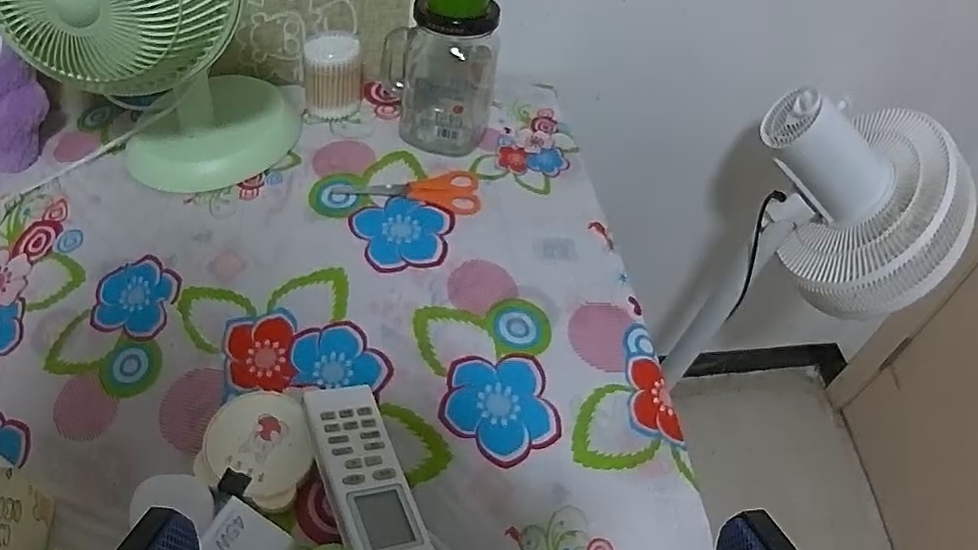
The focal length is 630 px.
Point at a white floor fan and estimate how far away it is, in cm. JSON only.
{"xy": [875, 226], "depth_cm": 59.1}
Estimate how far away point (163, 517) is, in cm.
10.0
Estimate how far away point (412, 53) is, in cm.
49.8
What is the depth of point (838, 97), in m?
0.714
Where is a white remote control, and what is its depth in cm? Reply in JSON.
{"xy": [384, 533], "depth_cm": 33.5}
